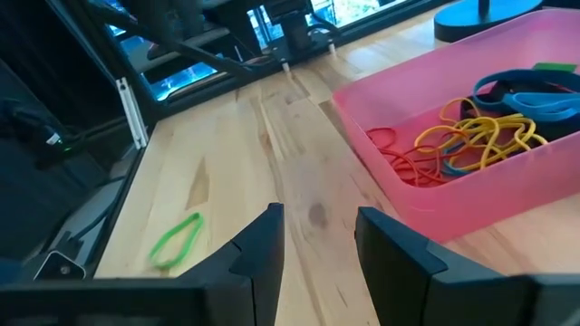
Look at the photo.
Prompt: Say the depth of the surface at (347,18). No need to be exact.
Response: Looks like 73 centimeters.

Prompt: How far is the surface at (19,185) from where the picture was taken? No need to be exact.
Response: 202 centimeters.

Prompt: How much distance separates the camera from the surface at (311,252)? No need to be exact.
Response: Depth: 25 centimeters.

